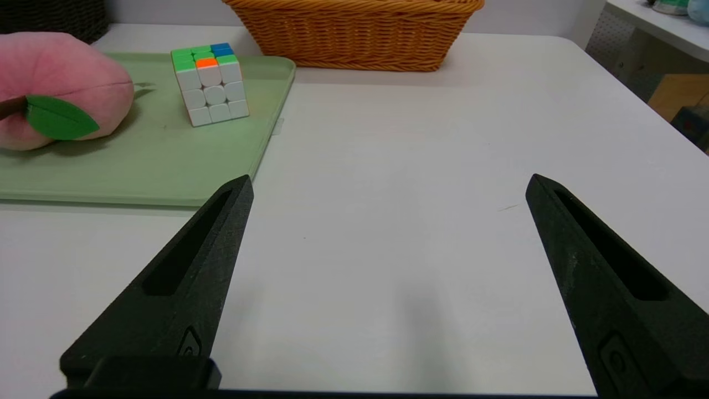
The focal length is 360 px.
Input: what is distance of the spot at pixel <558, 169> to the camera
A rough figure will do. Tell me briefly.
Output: Maybe 30 cm.
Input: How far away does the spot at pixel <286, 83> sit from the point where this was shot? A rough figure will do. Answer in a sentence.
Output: I'd say 41 cm.
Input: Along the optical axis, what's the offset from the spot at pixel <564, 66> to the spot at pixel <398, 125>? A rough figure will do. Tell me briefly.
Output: Close to -12 cm.
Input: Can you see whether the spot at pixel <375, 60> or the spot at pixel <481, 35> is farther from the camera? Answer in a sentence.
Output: The spot at pixel <481, 35> is the more distant one.
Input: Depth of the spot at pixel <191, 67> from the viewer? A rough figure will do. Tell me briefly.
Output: Close to 31 cm.
